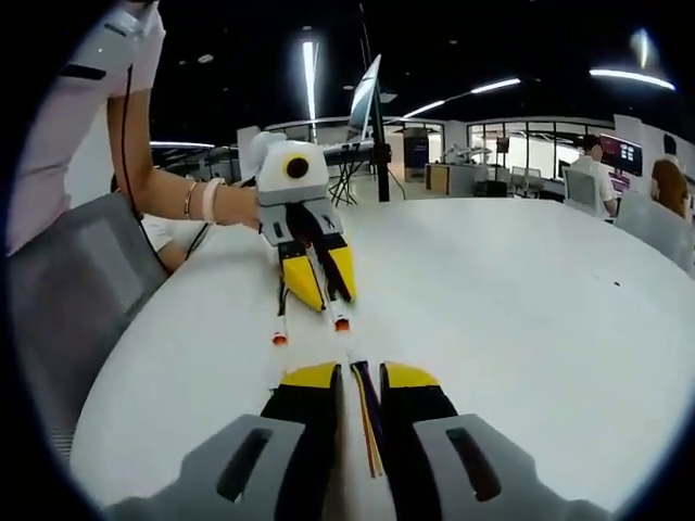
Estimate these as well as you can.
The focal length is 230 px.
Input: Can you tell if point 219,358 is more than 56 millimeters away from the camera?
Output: yes
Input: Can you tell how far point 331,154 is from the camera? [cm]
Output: It's roughly 50.0 centimeters from the lens.
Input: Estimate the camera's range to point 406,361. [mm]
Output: 131 millimeters or so.
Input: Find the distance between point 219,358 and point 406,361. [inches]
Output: Approximately 5.1 inches.
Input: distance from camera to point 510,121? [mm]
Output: I'd estimate 3830 millimeters.
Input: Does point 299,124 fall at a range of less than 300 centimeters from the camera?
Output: no
